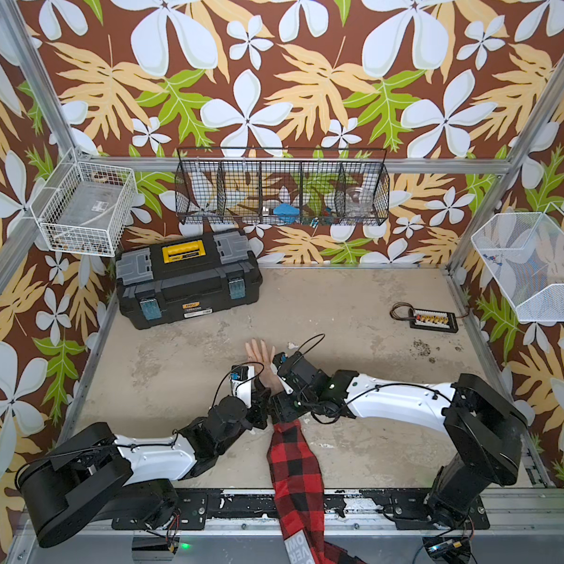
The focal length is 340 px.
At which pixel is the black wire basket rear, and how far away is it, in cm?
(246, 186), 99.5 cm
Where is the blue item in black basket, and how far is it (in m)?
(287, 214), 0.958 m
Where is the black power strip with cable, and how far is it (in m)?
(434, 320), 1.070 m
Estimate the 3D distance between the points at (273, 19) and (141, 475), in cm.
88.7
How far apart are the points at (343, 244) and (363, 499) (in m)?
0.773
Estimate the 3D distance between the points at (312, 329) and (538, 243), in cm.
62.7
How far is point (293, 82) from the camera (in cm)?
80.5
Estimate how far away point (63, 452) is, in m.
0.460
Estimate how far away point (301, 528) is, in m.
0.711
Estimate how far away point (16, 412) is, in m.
0.734
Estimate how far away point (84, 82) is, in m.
0.811
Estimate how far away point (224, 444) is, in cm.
68.7
